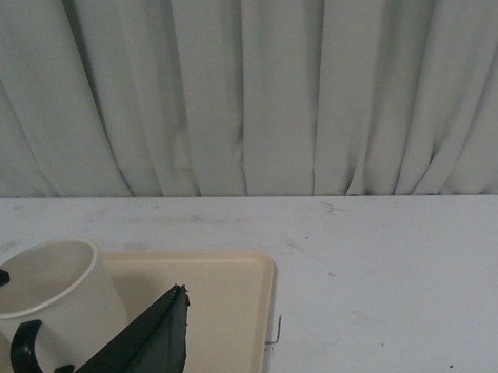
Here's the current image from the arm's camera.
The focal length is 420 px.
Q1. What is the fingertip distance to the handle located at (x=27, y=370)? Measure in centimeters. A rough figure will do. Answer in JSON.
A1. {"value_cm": 28}

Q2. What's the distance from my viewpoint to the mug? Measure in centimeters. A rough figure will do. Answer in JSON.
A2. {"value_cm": 31}

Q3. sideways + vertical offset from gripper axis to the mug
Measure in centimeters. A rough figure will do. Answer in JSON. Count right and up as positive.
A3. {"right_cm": -19, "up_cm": -16}

